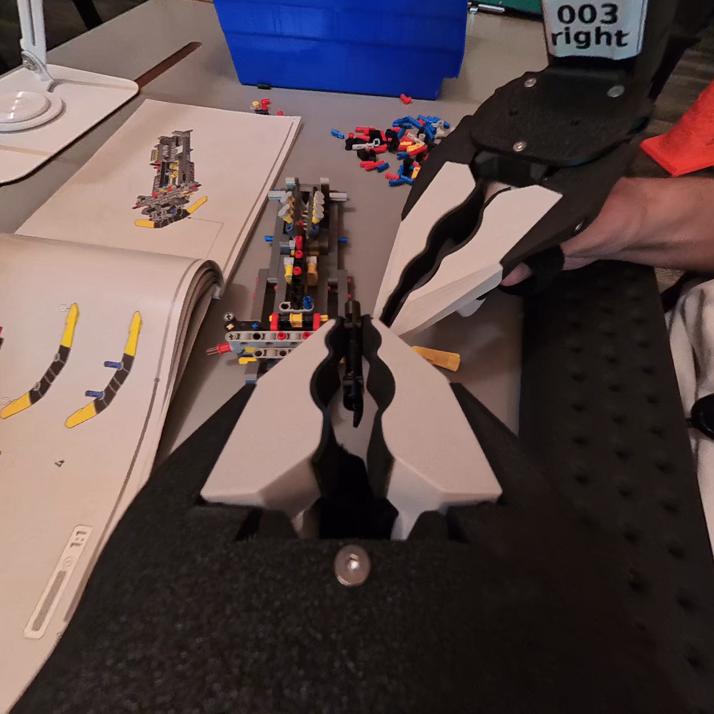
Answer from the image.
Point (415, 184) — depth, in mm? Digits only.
168
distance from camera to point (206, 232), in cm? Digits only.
26.6
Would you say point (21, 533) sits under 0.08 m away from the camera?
No.
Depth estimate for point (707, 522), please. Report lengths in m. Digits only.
0.180
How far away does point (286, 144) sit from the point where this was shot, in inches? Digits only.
13.2
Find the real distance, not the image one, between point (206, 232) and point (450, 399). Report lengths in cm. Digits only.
26.9
